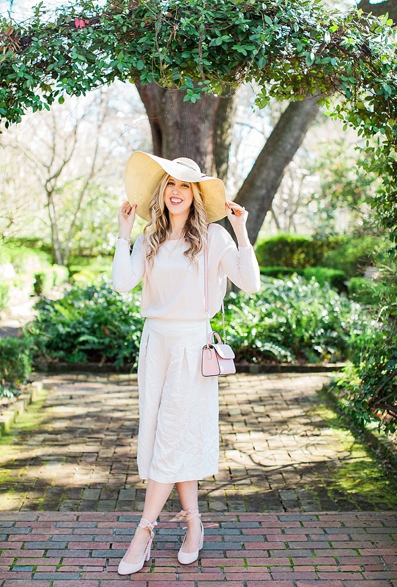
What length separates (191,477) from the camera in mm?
3152

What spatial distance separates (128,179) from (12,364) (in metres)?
3.44

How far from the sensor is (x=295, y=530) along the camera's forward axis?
3.52 m

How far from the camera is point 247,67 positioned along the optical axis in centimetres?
352

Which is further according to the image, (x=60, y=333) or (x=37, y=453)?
(x=60, y=333)

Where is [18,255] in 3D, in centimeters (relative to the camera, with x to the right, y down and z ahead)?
(-418, -89, 1452)

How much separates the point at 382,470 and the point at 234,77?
9.40 feet

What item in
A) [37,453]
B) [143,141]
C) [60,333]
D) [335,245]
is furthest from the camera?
[143,141]

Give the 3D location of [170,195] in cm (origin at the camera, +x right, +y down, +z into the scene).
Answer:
(-14, -50, 316)

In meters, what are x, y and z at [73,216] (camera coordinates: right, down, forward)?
(-3.63, -2.22, 18.08)

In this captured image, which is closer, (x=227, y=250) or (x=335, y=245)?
(x=227, y=250)

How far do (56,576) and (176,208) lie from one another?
1.88 metres

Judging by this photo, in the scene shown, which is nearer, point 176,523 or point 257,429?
point 176,523

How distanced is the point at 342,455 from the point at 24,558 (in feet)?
8.36

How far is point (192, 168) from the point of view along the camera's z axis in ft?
10.7

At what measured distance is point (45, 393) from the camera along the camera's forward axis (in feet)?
21.0

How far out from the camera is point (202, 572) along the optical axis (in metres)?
3.06

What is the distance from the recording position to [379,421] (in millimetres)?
4465

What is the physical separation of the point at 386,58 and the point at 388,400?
2106mm

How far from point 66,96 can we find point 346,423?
1035 cm

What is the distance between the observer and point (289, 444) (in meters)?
4.99

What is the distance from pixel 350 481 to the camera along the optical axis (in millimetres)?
4281

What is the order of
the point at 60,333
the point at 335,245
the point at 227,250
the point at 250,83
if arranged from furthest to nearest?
1. the point at 335,245
2. the point at 60,333
3. the point at 250,83
4. the point at 227,250
